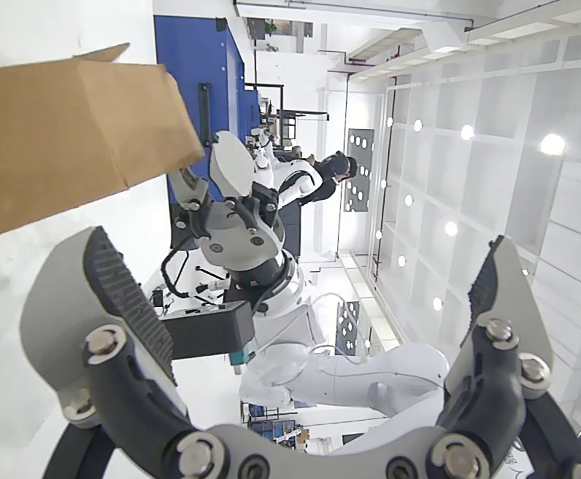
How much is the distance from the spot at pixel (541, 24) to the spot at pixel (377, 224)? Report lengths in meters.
approx. 4.647 meters
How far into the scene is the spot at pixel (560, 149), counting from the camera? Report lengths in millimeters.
approx. 3802 millimeters
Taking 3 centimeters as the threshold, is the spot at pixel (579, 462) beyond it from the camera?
yes
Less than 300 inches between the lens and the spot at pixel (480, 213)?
yes
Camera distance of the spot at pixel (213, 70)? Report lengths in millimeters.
approx. 754 millimeters
